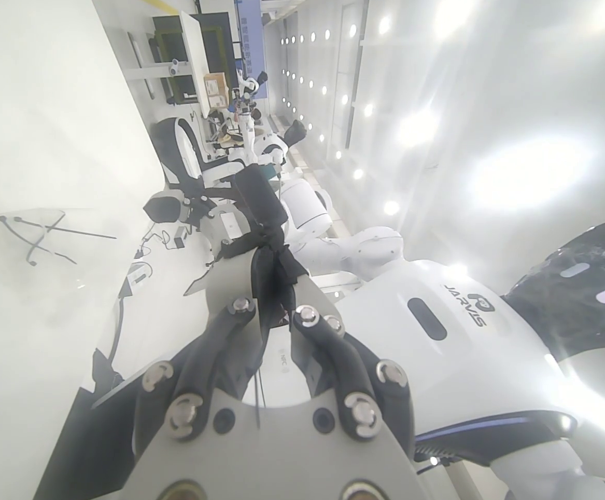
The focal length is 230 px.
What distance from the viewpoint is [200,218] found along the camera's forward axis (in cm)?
30.3

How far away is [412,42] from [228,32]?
3.273 meters

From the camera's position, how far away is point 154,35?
2275 millimetres

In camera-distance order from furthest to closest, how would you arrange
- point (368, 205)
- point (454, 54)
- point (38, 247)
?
point (368, 205)
point (454, 54)
point (38, 247)

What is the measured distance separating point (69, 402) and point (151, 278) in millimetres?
1701

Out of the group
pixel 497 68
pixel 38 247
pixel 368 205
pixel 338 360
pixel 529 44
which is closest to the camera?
pixel 338 360

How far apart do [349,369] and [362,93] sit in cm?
641.8

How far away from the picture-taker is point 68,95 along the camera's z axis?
317 millimetres

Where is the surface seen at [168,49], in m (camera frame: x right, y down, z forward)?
(-1.424, -2.104, 2.366)

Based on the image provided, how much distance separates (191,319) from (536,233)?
422.5 cm

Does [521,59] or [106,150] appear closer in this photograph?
[106,150]

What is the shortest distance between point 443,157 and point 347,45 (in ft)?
11.490

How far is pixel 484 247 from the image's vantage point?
374.5cm

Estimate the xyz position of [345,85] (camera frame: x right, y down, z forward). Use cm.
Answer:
(95.6, -380.4, 563.7)

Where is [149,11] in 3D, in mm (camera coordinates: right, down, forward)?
(-1677, -2578, 2421)

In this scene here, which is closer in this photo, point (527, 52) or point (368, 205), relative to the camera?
point (527, 52)

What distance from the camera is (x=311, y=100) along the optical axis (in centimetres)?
631.2

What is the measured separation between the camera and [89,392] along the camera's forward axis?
1.945 ft

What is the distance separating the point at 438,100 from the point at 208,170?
3.780 metres

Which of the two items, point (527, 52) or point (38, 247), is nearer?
point (38, 247)

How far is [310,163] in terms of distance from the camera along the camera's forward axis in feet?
22.629

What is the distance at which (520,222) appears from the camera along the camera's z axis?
3.317m

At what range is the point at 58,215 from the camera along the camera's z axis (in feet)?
0.888
